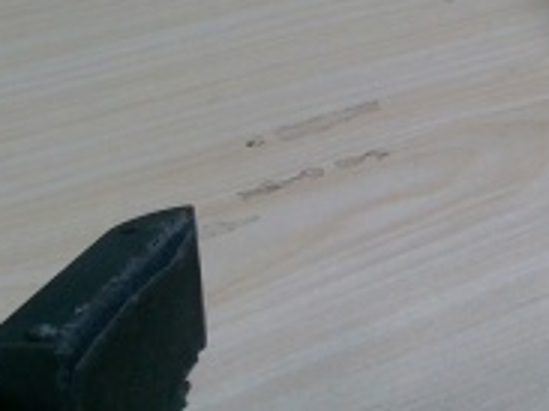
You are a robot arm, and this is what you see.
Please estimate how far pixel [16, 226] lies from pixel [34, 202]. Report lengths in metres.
0.011 metres
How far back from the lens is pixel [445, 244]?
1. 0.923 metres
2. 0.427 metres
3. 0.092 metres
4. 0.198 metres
4
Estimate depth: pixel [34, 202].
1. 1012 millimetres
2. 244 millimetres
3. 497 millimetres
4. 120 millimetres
2
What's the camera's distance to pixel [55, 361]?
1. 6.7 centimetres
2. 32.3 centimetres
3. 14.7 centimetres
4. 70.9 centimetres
1
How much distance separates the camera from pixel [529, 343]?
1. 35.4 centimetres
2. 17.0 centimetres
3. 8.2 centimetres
2
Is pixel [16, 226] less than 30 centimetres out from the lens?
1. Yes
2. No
1
